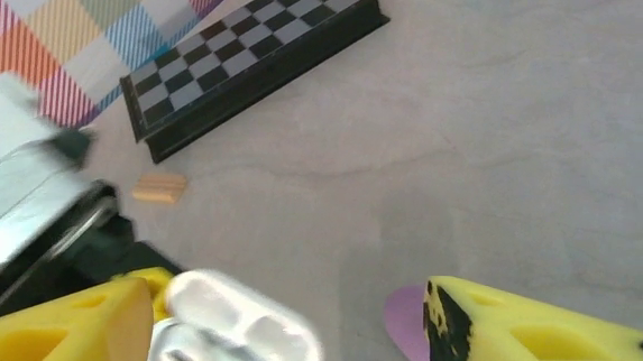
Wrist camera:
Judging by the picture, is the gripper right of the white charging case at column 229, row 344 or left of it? right
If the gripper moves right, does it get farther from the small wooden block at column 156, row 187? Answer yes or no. Yes
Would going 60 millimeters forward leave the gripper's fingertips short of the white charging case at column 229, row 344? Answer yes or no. No
